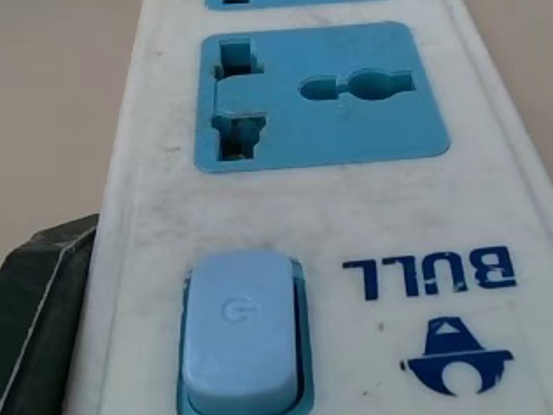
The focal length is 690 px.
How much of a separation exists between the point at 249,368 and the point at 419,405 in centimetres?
1.6

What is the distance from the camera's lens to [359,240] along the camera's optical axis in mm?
77

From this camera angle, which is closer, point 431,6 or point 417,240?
point 417,240

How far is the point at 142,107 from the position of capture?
0.323 feet

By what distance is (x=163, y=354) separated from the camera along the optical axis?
2.72 inches

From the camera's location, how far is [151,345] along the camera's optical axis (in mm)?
70

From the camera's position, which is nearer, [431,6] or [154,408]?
[154,408]

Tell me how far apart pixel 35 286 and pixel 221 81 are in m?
0.042

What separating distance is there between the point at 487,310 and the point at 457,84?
0.040 metres

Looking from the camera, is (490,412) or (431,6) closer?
(490,412)

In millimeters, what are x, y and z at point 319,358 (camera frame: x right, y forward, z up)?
(4, 69, -15)

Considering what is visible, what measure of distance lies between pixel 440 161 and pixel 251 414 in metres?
0.039

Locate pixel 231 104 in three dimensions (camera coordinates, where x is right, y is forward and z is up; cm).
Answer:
(-0.6, 9.5, 1.4)

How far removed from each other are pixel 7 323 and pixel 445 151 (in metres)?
0.054

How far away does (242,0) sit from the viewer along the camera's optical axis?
12.5 centimetres

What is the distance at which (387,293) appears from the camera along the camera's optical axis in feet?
0.237

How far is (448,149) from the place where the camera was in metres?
0.087

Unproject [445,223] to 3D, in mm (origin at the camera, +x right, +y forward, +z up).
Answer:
(19, 78, -2)

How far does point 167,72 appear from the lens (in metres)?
0.104

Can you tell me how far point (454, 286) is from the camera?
0.072 metres
